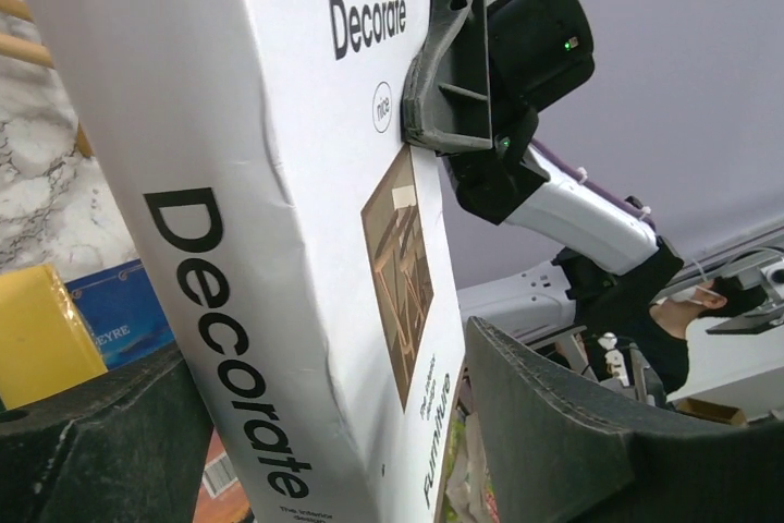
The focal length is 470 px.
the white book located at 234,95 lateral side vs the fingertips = left
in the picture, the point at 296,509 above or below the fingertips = below
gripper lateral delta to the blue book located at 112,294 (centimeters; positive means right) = -18
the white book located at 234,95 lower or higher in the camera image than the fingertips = higher
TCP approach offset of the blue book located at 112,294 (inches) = 5
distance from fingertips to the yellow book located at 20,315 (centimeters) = 25
